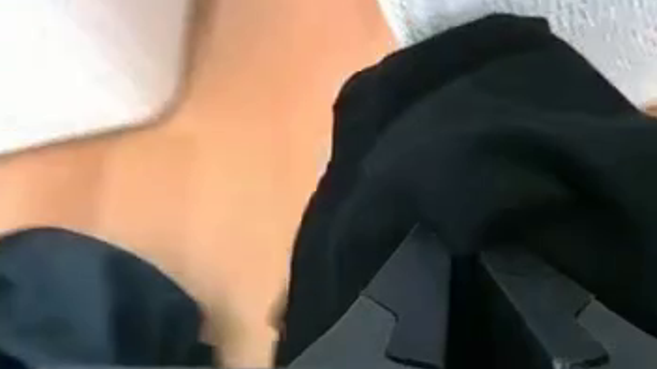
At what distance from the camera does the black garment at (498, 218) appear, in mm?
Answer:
95 millimetres from the camera.
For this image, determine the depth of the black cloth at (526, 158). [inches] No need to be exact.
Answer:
4 inches.
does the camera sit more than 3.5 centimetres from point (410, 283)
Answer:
yes
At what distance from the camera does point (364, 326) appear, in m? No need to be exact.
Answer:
It's 0.07 metres away.
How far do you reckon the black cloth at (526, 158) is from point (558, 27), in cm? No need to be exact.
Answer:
Close to 9 centimetres.
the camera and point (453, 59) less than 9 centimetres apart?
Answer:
no
